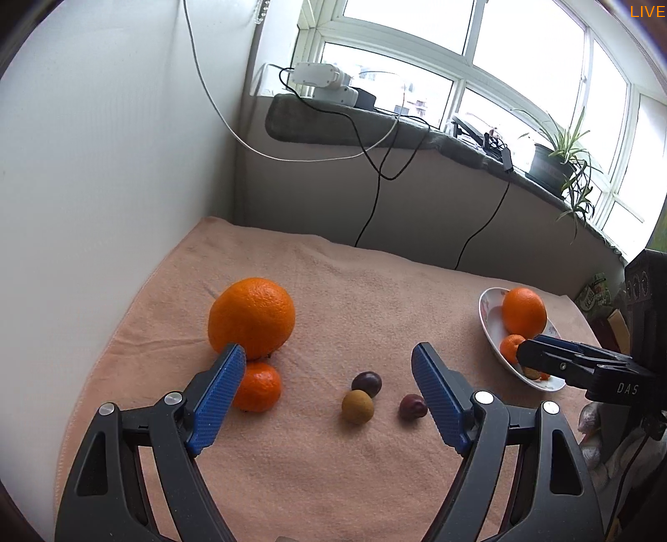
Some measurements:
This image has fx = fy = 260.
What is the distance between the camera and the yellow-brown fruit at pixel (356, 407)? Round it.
Roughly 17 centimetres from the viewpoint.
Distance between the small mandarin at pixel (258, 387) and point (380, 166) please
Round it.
~41 centimetres
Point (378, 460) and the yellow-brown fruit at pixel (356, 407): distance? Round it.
Looks like 5 centimetres.
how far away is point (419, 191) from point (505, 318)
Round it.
Roughly 28 centimetres in a straight line.
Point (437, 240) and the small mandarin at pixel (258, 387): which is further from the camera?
It would be point (437, 240).
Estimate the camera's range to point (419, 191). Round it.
The depth is 45 centimetres.
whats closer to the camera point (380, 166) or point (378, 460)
Looks like point (378, 460).
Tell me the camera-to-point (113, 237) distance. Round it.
Close to 16 centimetres.
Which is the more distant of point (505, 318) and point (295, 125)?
Point (295, 125) is the farther one.
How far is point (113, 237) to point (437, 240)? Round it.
It comes to 54 centimetres.
